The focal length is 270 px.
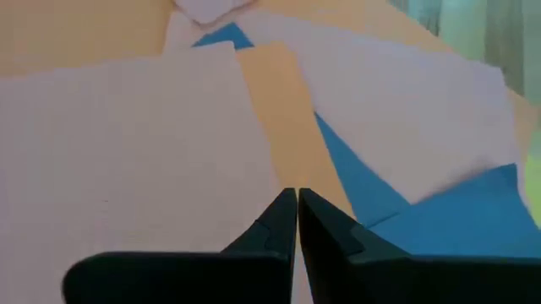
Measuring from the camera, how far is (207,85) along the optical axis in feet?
0.662

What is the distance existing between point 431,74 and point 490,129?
2.74 inches

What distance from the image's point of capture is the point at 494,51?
0.866 ft

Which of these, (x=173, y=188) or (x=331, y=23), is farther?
(x=331, y=23)

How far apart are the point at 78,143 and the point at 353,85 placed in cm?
20.4

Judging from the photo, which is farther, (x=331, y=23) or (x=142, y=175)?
(x=331, y=23)

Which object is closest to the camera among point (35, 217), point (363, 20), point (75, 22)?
point (35, 217)

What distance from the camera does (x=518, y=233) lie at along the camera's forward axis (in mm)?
212

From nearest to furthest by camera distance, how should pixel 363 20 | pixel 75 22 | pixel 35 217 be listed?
pixel 35 217 → pixel 75 22 → pixel 363 20

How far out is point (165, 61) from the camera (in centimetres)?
20.2

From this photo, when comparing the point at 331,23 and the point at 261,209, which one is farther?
the point at 331,23

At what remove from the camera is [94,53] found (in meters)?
0.194

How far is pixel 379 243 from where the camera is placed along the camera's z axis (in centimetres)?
6.2

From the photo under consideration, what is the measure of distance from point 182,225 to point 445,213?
0.190 metres

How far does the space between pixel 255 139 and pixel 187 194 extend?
60 millimetres

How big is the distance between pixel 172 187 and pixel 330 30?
0.184 m

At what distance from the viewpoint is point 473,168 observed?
22.1 cm

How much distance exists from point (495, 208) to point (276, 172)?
0.178 m

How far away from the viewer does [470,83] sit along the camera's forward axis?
248 mm

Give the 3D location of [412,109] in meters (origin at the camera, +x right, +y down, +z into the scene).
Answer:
(0.116, -0.038, 0.228)

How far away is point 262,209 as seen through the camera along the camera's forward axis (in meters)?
0.183

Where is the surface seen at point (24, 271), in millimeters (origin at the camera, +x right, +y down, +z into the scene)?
(-137, 65, 150)

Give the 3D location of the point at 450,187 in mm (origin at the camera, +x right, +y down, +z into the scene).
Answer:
(139, 26, 212)
